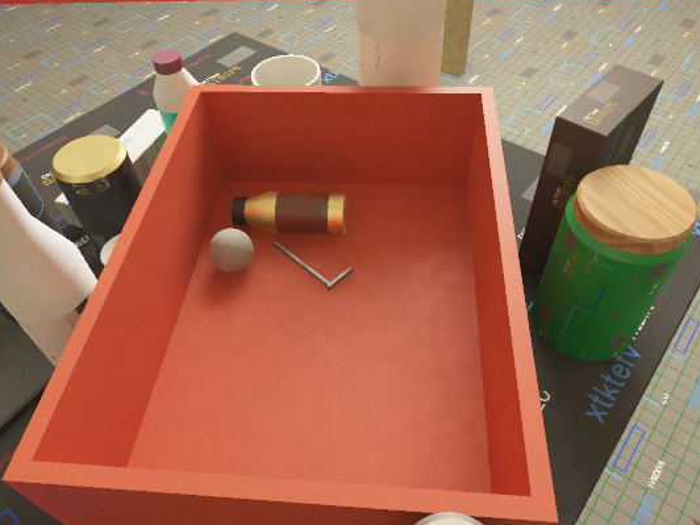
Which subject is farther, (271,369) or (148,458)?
(271,369)

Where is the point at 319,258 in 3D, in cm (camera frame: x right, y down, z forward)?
(-3.1, -0.4, 56.6)

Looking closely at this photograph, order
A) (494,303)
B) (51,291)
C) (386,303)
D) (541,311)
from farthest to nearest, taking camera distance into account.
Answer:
1. (386,303)
2. (541,311)
3. (494,303)
4. (51,291)

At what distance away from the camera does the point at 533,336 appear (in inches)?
19.64

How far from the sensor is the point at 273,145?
0.606 meters

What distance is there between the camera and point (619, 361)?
1.572 ft

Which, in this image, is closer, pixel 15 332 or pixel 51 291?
pixel 51 291

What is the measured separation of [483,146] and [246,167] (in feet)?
0.876

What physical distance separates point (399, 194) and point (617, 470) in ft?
3.227

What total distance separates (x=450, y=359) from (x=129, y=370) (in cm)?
26.1

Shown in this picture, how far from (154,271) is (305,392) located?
0.162 m

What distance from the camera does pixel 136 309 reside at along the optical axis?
1.441 ft

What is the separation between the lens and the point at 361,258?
56.3 cm

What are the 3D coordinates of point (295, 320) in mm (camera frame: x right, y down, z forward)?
(-50, 53, 517)

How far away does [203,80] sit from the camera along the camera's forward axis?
80.1 cm

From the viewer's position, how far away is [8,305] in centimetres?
37.5

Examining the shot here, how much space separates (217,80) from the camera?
800mm
